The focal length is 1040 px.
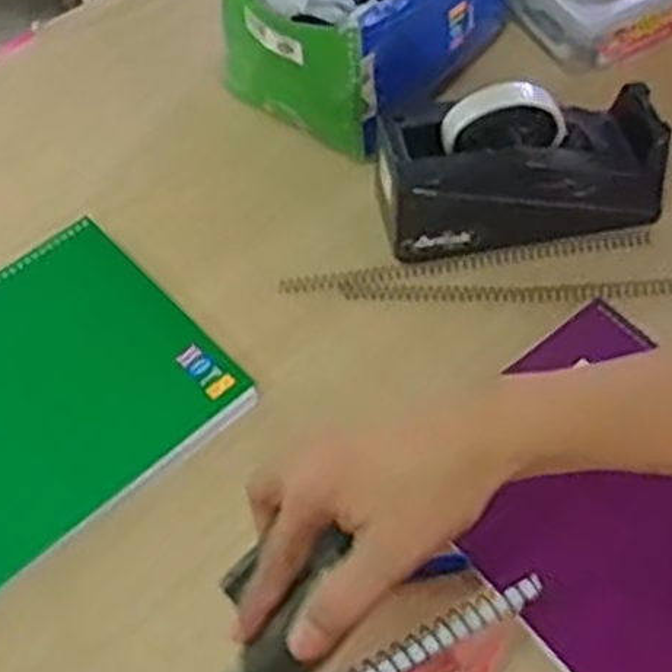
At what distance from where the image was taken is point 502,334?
754mm

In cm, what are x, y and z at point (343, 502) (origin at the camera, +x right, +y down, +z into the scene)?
(0.3, 6.4, 43.1)

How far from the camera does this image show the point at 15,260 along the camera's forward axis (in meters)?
0.79

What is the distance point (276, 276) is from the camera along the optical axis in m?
0.79

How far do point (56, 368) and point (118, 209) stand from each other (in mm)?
132

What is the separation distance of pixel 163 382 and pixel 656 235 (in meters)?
0.40

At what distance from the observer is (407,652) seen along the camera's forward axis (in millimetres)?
415

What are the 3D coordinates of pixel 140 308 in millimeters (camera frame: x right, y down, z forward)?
(-156, -24, 834)

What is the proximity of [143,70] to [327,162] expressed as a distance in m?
0.19

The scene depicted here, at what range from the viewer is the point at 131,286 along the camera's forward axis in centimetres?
82.9

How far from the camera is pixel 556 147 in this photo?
2.446 feet

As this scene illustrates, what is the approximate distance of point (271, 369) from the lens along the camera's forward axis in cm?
74.3

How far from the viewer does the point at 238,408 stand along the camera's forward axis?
719mm

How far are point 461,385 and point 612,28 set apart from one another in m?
0.37

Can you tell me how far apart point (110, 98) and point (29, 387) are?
0.26 metres

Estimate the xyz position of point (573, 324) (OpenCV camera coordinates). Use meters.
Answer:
(0.169, -0.011, 0.754)

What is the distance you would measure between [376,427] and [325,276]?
121 millimetres

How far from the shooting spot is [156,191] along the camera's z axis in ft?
2.73
